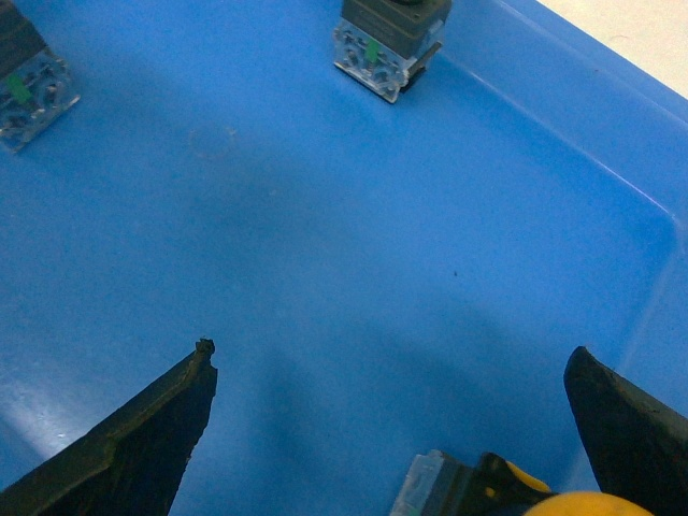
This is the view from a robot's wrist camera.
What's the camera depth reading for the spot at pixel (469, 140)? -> The depth is 18.5 centimeters.
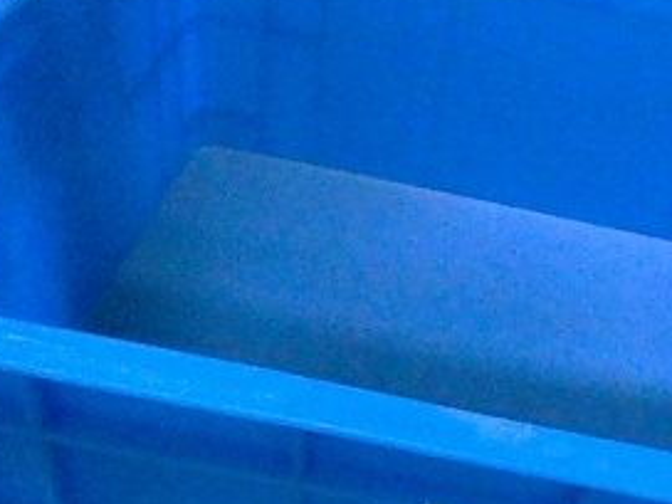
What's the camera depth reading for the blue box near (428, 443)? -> The depth is 21.1 centimeters.
